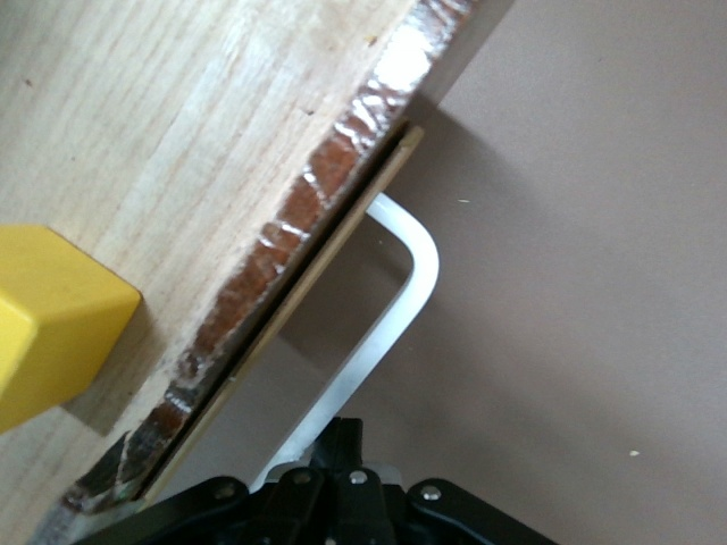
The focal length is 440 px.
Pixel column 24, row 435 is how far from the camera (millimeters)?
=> 182
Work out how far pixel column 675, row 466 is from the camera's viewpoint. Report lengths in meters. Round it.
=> 0.27
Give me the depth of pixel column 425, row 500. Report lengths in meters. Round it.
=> 0.10
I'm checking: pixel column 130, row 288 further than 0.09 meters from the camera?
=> yes
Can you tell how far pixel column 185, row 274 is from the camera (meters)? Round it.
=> 0.16
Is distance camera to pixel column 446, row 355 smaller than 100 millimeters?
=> no
